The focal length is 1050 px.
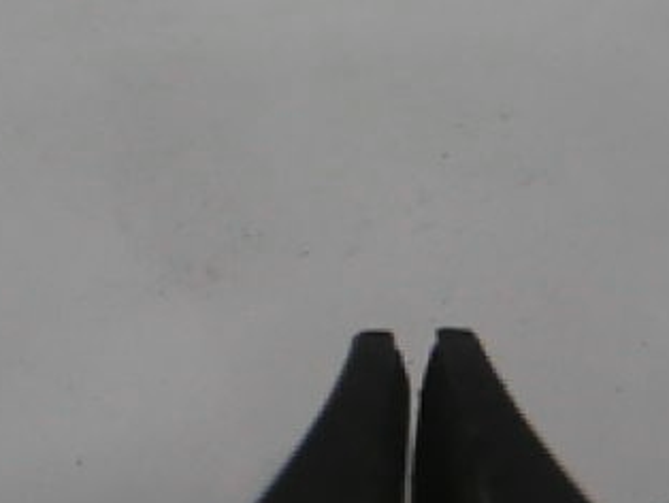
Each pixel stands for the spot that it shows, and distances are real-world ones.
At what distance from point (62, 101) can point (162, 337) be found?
0.044m

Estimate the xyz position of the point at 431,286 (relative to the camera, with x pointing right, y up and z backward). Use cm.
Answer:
(1.5, -0.5, -16.5)

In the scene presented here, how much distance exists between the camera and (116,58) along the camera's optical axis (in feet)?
0.587

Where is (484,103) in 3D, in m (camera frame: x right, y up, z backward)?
(0.024, 0.023, -0.164)

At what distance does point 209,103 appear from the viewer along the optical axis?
175 millimetres

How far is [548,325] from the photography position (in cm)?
16.0

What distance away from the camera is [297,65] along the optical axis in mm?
172

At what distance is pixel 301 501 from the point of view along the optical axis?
0.269 feet

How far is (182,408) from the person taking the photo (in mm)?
172

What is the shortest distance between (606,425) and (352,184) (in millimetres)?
53

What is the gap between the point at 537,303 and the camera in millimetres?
161

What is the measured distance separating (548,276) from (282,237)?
0.141 ft

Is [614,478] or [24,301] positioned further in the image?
[24,301]

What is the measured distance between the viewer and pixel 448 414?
0.311 feet

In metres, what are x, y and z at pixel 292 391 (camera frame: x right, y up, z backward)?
(-0.006, -0.021, -0.168)

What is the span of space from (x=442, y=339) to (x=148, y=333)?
0.074m

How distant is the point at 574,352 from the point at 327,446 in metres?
0.078

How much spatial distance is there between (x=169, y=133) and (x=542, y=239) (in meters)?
0.064

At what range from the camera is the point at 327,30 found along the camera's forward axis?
0.171 m
